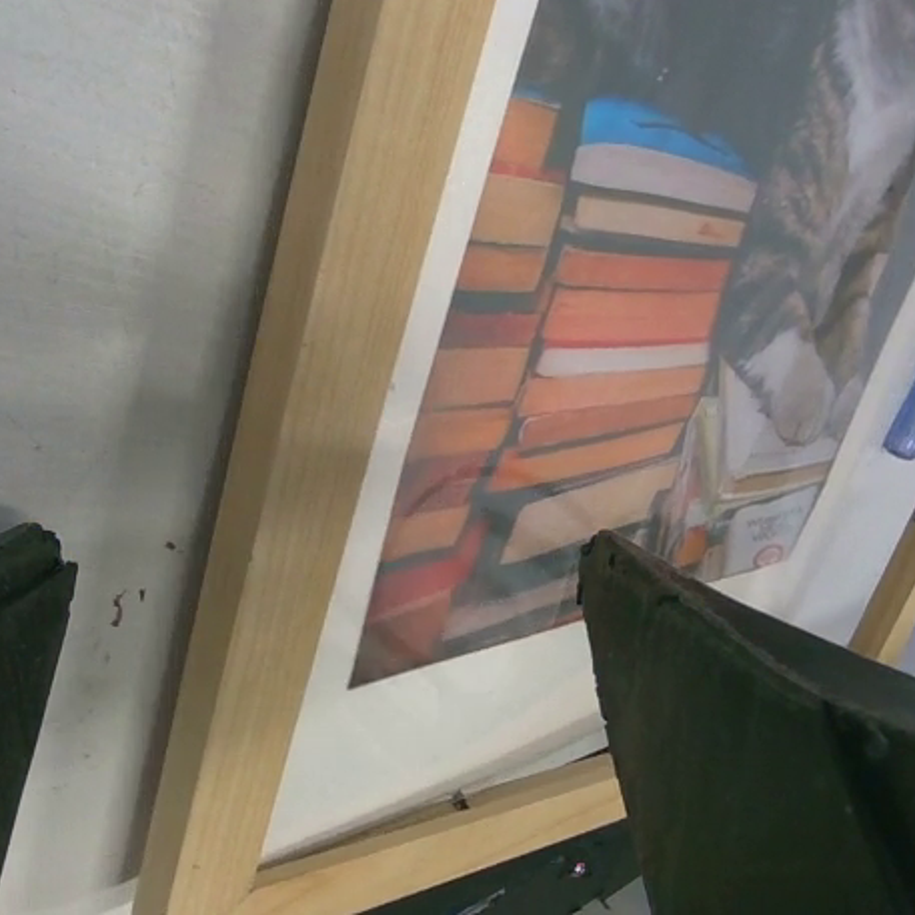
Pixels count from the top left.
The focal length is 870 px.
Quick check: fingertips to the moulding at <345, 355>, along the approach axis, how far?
3.4 cm.
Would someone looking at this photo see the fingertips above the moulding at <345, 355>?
No.
